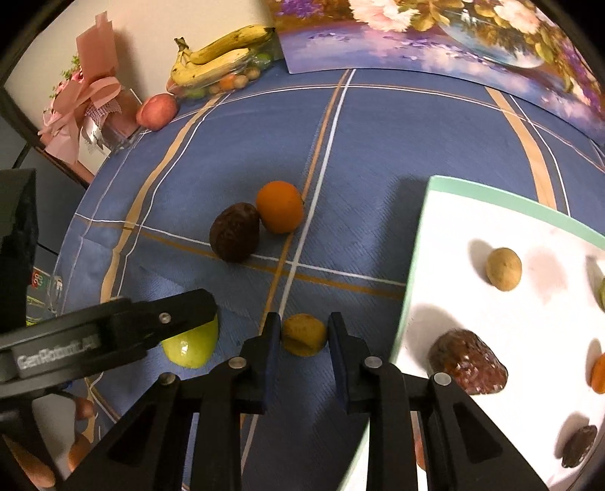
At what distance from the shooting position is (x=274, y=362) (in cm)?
8.7

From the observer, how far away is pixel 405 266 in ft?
0.433

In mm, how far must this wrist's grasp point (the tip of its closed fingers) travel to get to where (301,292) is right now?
22

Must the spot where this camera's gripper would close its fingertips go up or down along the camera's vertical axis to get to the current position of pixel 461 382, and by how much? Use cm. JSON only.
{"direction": "down", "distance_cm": 2.0}

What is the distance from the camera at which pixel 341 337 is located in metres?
0.093

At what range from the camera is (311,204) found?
6.55 inches

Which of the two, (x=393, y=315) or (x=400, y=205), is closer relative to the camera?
(x=393, y=315)

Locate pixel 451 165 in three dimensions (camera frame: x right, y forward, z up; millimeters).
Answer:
(117, 143, 73)

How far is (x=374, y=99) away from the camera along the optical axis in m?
0.193

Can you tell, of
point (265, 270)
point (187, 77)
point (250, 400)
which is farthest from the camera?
point (187, 77)

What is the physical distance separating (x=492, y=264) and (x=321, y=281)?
4.22 inches

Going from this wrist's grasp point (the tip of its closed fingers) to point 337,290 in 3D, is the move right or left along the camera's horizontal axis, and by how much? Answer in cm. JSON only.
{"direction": "right", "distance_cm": 2.1}

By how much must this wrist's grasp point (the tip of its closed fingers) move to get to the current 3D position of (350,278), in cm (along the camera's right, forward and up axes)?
(2.9, 1.1, 2.5)

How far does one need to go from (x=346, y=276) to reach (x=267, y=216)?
6.2 cm

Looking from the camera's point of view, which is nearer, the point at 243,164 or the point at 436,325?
the point at 436,325

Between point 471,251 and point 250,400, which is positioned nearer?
point 250,400

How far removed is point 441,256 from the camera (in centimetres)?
12.5

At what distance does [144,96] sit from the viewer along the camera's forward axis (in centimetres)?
40.4

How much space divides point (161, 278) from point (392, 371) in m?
0.199

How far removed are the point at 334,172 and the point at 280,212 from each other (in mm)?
62

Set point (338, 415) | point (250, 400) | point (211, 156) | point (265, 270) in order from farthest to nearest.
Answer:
point (211, 156), point (265, 270), point (338, 415), point (250, 400)

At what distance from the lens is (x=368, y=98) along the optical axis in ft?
0.642

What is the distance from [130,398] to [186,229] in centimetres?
18.1

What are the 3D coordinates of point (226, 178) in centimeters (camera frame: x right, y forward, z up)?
(-7.1, 20.4, 7.8)

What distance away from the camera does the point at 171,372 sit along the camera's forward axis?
0.148 m

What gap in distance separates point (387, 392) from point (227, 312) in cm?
12.3

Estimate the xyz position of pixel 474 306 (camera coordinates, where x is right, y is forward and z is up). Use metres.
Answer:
(0.103, 0.108, -0.028)
